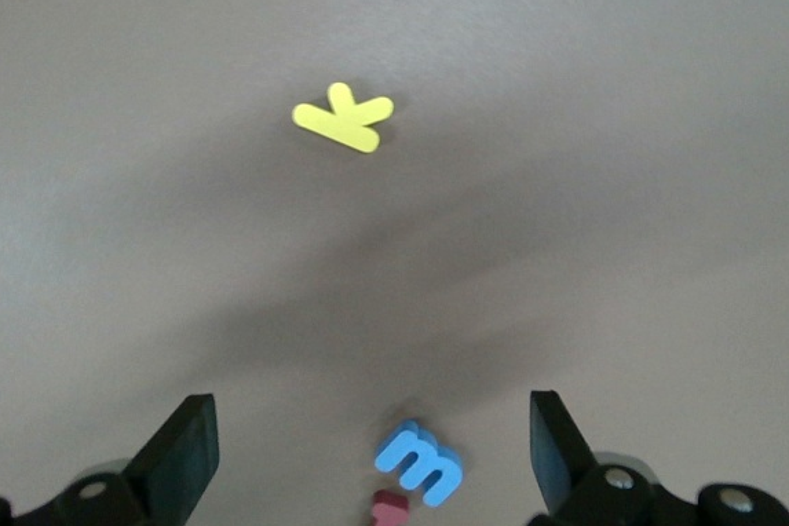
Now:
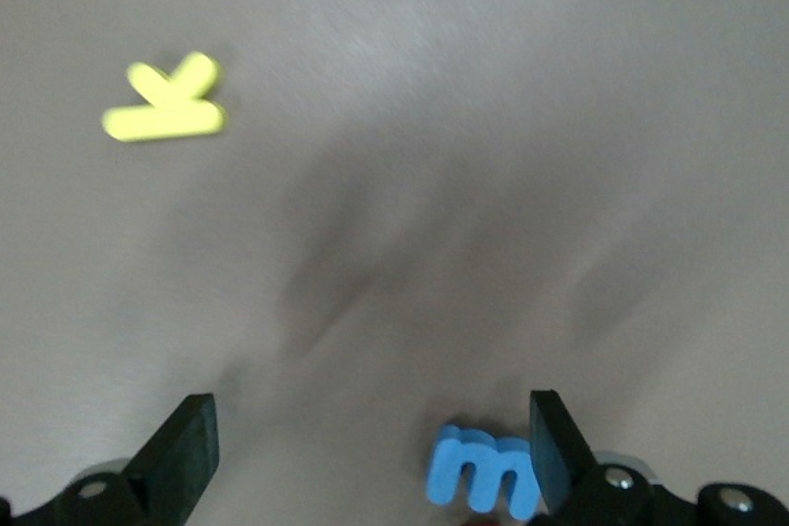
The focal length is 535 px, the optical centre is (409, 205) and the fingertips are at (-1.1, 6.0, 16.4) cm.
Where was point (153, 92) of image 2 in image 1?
[340, 106]
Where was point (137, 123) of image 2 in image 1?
[315, 119]
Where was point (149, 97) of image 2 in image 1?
[335, 107]
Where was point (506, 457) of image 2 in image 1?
[441, 460]
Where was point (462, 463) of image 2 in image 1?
[409, 452]
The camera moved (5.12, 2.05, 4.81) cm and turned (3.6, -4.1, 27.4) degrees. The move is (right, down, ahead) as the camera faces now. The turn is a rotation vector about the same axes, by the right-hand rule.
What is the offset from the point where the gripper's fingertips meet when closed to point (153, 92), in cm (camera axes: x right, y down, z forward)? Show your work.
In image 1: (340, 106)
Lens distortion: small
Corrected for the turn = (340, 106) rotated by (-3.6, 4.1, -27.4) degrees = (348, 173)
Shift in x = 348 - 153 = 195 px
Pixels from centre = 348 - 409 = -61 px
Depth = (focal length * move right - pixels from centre * move ahead) / shift = (535 * 5.12 - (-61) * 4.81) / 195 = (2739.2 - (-293.41)) / 195 = 3032.61 / 195 = 15.6 cm
Right of the camera = (x - centre x) * depth / focal length = (153 - 409) * 15.6 / 535 = -7.5 cm
Down from the camera = (y - centre y) * depth / focal length = (92 - 205) * 15.6 / 535 = -3.3 cm
Offset = (right, down, depth) - fingertips = (-7.5, -3.3, 15.6) - (-1.1, 6.0, 16.4) = (-6.4, -9.3, -0.8) cm
Between the fingers? no
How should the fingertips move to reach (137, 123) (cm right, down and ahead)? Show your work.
In image 1: (315, 119)
Lens distortion: small
Corrected for the turn = (315, 119) rotated by (-3.6, 4.1, -27.4) degrees = (332, 196)
Shift in x = 332 - 137 = 195 px
Pixels from centre = 332 - 409 = -77 px
Depth = (focal length * move right - pixels from centre * move ahead) / shift = (535 * 5.12 - (-77) * 4.81) / 195 = (2739.2 - (-370.37)) / 195 = 3109.57 / 195 = 15.9 cm
Right of the camera = (x - centre x) * depth / focal length = (137 - 409) * 15.9 / 535 = -8.1 cm
Down from the camera = (y - centre y) * depth / focal length = (123 - 205) * 15.9 / 535 = -2.4 cm
Offset = (right, down, depth) - fingertips = (-8.1, -2.4, 15.9) - (-1.1, 6.0, 16.4) = (-7.0, -8.4, -0.5) cm
Between the fingers? no
